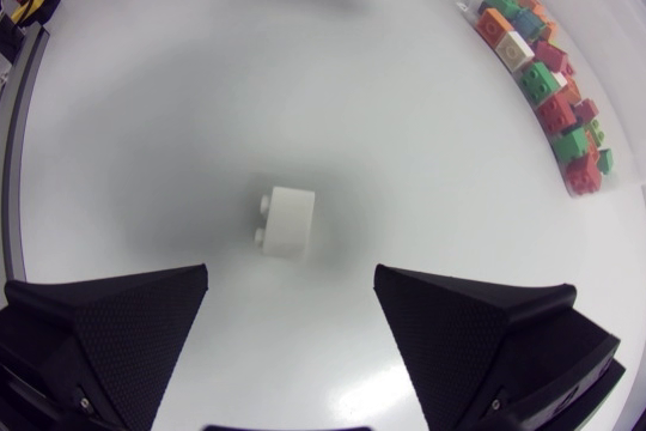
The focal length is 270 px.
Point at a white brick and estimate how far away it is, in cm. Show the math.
Position in the image: (287, 223)
Edges: (279, 256), (289, 188)
Size in the image = √((289 − 279)² + (256 − 188)²) = 69 px
Actual size ≈ 3.1 cm
Distance = focal length × actual size ÷ size in the image = 270 × 3.1 ÷ 69 = 12.1 cm
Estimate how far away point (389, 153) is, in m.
0.160
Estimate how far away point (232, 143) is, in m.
0.161
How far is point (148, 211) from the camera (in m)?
0.150
